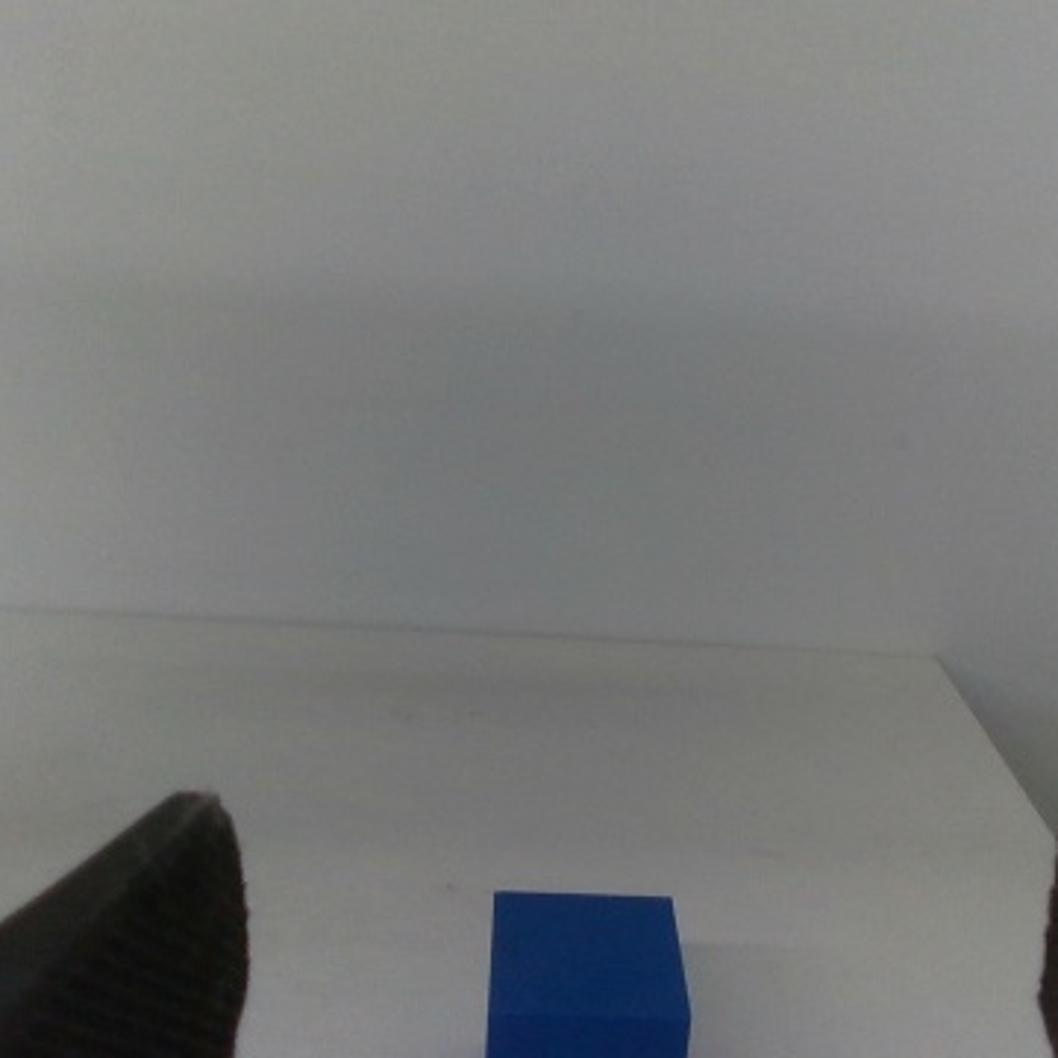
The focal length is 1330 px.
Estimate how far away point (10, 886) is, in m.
0.439
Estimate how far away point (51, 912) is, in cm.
9.2
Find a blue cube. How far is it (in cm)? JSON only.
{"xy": [589, 988], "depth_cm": 33.5}
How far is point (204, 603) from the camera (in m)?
0.667
